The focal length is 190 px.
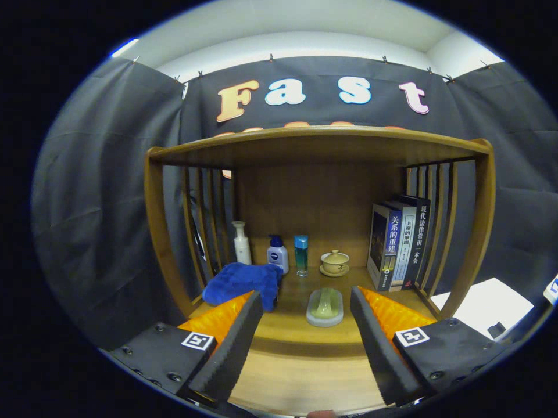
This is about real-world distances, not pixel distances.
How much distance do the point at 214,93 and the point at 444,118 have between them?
1547 millimetres

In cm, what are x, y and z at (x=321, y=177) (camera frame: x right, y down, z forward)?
(13.1, -11.5, 57.6)

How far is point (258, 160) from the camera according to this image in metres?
0.457

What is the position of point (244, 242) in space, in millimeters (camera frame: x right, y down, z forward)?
(-107, 118, 572)

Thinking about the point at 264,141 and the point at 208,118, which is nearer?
the point at 264,141

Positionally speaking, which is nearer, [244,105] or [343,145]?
[343,145]

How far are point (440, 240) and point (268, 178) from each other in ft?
1.766

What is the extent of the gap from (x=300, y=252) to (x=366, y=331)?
0.459 m

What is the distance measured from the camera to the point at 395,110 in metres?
0.800

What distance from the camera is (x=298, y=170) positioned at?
1.941 feet

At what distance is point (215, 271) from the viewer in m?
0.483

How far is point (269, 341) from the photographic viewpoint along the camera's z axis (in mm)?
278

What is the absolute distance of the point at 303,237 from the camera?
1.745 ft

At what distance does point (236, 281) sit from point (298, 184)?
0.378 metres

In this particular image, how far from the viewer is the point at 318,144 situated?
284 millimetres

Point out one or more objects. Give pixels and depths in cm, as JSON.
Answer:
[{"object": "white bottle", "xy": [242, 243], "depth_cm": 56.8}, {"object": "green bar", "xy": [325, 306], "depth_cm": 32.9}, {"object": "saucer", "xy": [340, 274], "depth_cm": 51.2}, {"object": "wooden countertop", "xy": [301, 337], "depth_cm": 28.3}, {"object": "teal bottle", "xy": [301, 252], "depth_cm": 53.3}, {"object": "blue cloth", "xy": [242, 281], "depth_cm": 42.9}]

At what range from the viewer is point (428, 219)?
34.4cm

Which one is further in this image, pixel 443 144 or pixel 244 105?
pixel 244 105
